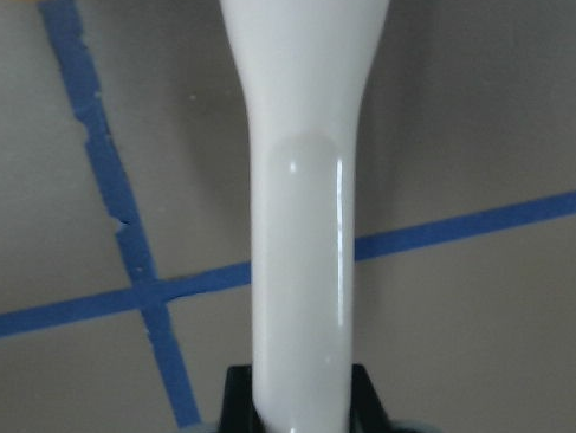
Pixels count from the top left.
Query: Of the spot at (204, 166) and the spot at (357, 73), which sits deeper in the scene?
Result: The spot at (204, 166)
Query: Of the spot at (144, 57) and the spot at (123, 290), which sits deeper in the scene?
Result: The spot at (123, 290)
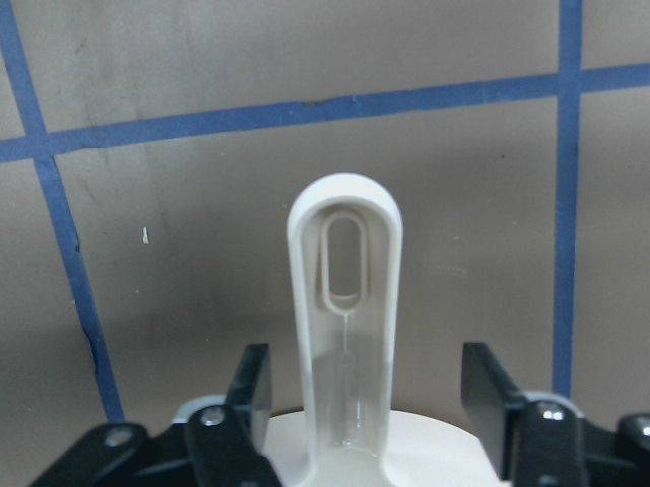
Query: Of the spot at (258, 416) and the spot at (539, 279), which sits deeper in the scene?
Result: The spot at (539, 279)
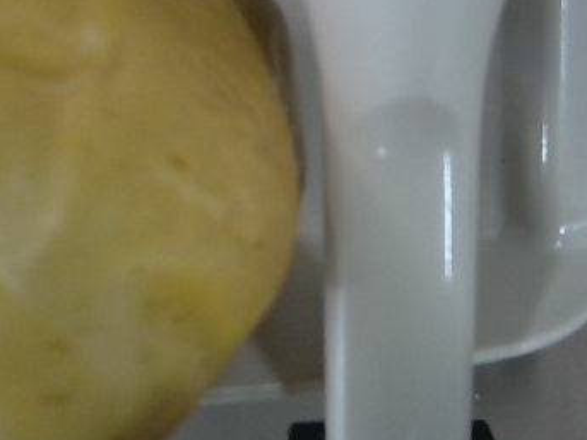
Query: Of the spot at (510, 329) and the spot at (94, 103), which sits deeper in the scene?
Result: The spot at (510, 329)
